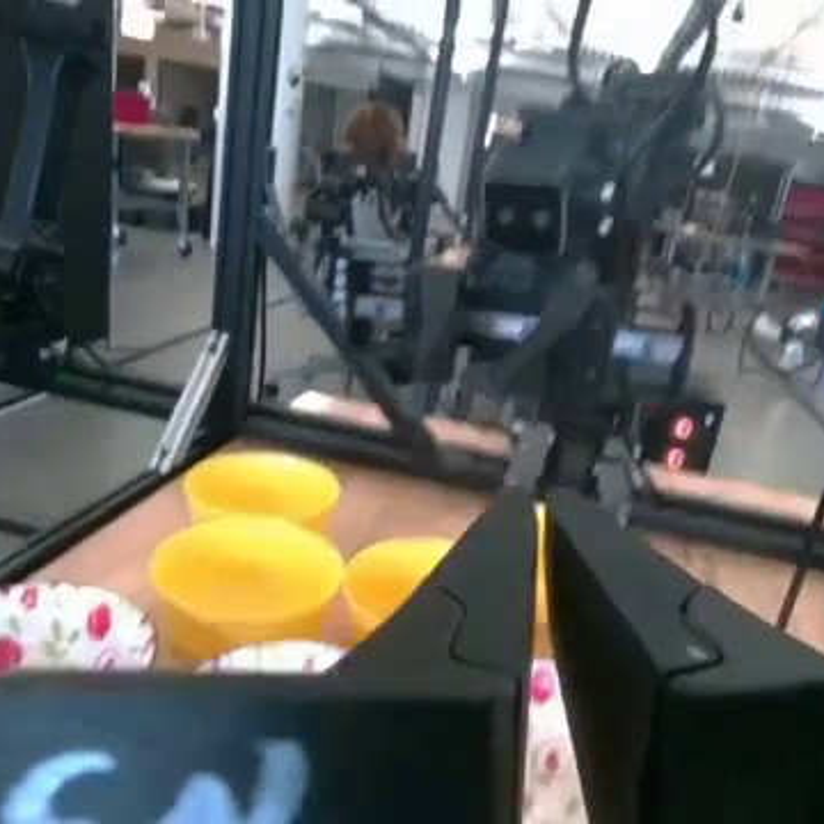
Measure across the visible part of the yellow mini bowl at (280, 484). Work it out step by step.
Real size ~ 13.2 cm
Edges: (184, 481), (339, 495)
Size in pixels = sqrt((339 - 184)**2 + (495 - 481)**2) = 156 px
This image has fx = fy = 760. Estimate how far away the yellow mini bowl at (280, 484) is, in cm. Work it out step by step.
Distance from the camera = focal length * real size / size in pixels = 760 * 13.2 / 156 = 64.3 cm
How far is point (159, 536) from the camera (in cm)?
63.5
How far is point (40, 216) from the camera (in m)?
0.87
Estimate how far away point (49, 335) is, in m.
0.90
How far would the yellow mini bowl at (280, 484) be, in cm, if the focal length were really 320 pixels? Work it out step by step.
Distance from the camera = focal length * real size / size in pixels = 320 * 13.2 / 156 = 27.1 cm
